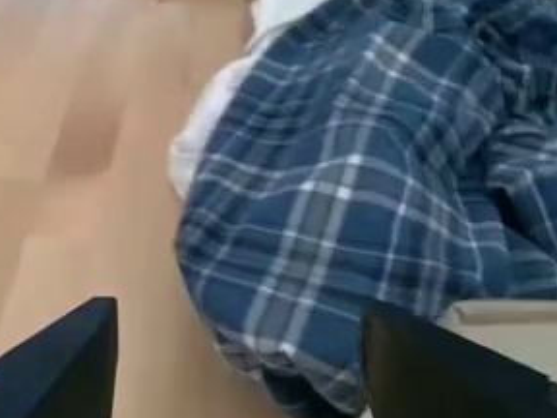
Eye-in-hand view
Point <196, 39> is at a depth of 0.59 metres.
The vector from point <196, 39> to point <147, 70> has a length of 0.07 metres.
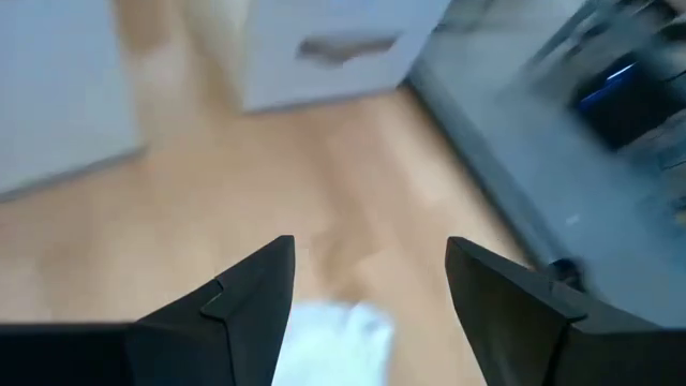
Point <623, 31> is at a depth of 2.55 metres.
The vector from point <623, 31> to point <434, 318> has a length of 3.20 metres.
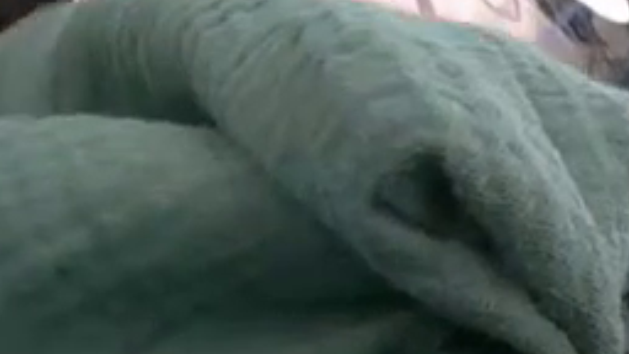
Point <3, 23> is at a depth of 0.60 metres.
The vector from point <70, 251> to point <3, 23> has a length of 0.56 metres.
